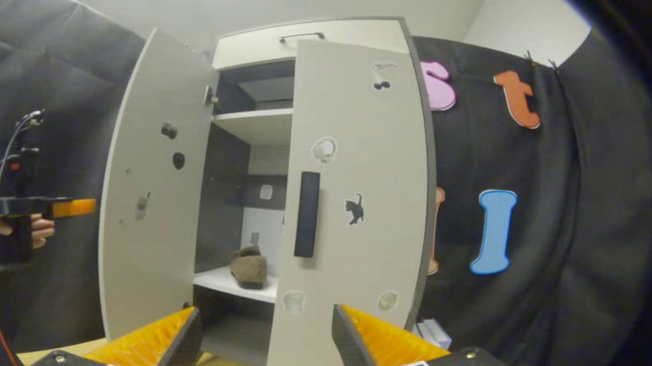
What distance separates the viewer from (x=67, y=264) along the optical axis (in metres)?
0.593

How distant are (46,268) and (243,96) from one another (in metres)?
1.030

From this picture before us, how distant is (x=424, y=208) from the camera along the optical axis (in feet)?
1.421

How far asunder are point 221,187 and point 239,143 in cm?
18.5

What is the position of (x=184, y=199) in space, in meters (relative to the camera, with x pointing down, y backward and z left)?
(0.037, -0.501, 0.299)

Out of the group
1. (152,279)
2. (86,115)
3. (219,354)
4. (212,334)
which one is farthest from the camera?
(86,115)

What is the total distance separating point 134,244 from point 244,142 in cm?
52.9

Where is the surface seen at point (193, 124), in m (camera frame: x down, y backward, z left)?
(-0.156, -0.516, 0.286)

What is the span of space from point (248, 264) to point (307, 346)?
0.847 feet

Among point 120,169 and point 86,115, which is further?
point 86,115

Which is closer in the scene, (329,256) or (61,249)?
(329,256)

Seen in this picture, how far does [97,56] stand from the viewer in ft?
2.117

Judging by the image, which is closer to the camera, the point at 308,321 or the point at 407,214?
the point at 308,321

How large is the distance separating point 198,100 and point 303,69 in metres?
0.264

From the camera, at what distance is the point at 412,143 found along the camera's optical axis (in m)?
0.453

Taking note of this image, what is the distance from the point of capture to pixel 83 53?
1.890 feet

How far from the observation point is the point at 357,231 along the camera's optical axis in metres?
0.408

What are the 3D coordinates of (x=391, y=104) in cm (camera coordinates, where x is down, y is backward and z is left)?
(-16.5, -46.3, -12.8)

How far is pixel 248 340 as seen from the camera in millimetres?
549

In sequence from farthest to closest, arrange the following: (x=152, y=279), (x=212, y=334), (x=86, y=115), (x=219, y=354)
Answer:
(x=86, y=115) → (x=212, y=334) → (x=219, y=354) → (x=152, y=279)

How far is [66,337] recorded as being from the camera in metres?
0.471

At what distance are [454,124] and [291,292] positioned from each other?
2.594ft

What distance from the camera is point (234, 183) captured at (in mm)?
742
